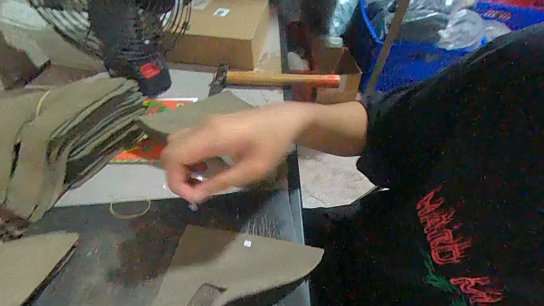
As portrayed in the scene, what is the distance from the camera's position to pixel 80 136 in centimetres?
33.2

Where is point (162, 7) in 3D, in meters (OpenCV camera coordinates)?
(-0.198, -0.264, 0.443)

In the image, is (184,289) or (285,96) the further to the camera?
(285,96)

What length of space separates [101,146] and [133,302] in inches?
8.94

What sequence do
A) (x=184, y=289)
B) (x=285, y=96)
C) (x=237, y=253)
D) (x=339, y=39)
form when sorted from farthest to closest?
1. (x=339, y=39)
2. (x=285, y=96)
3. (x=237, y=253)
4. (x=184, y=289)

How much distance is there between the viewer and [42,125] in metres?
0.310

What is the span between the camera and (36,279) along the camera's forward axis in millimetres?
229

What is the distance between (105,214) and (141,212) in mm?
41

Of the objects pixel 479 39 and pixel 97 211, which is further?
pixel 479 39

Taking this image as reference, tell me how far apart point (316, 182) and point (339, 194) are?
0.134 m

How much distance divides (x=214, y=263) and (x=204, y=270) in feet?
0.039

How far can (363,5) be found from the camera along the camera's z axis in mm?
1381

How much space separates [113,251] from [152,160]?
146 mm

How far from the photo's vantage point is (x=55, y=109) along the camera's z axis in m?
0.320

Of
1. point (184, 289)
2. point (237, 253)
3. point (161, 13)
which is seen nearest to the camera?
point (184, 289)

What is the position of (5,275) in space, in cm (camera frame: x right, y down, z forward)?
(-24.6, 11.3, 22.5)

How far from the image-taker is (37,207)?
286 mm

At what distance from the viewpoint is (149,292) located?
0.778ft

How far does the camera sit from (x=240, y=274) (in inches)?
9.81

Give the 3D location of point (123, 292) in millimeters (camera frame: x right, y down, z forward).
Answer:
(-144, 136, 238)

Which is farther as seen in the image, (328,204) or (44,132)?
(328,204)

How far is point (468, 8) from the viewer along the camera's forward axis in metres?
1.370

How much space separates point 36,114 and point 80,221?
0.154m
